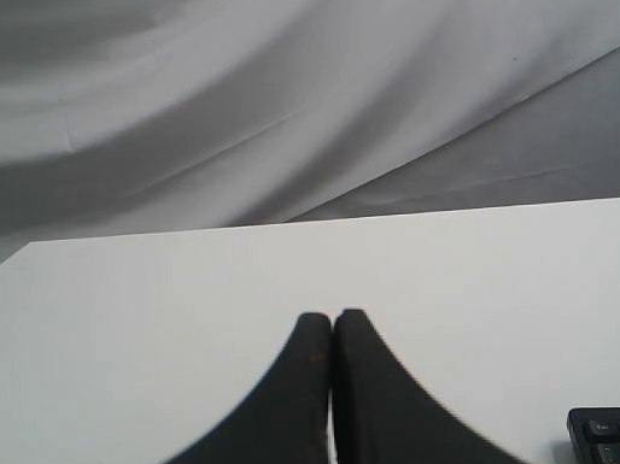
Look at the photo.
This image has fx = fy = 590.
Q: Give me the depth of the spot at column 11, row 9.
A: 1036 mm.
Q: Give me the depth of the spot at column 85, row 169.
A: 1172 mm.
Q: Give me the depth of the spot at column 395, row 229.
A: 590 mm.
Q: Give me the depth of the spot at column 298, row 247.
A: 591 mm.
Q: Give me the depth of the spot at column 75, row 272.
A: 613 mm.
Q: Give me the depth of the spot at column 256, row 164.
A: 1179 mm.
